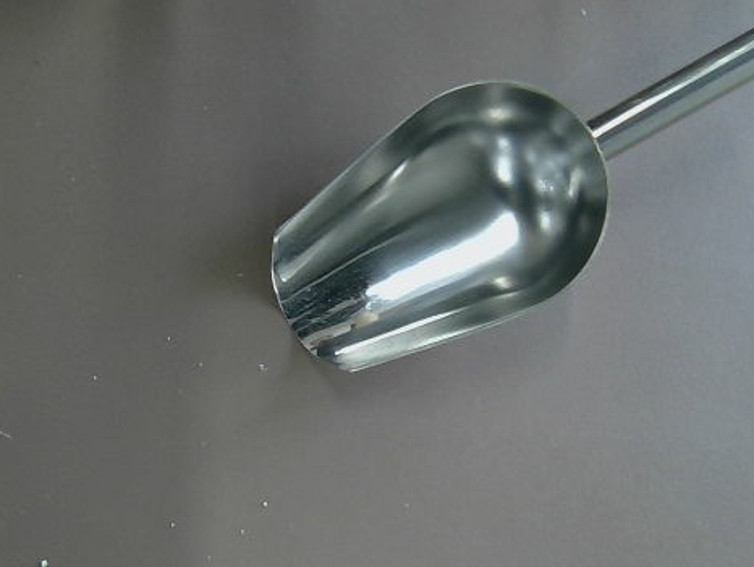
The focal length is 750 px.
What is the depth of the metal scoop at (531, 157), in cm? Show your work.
Real size: about 8.3 cm
Opposite edges: (475, 84), (597, 243)
Size in pixels = sqrt((597 - 475)^2 + (243 - 84)^2) = 200 px
Depth = focal length * real size / size in pixels = 750 * 8.3 / 200 = 31.1 cm
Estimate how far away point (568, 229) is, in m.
0.32
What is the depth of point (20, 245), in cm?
33.7
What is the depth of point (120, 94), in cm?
34.0
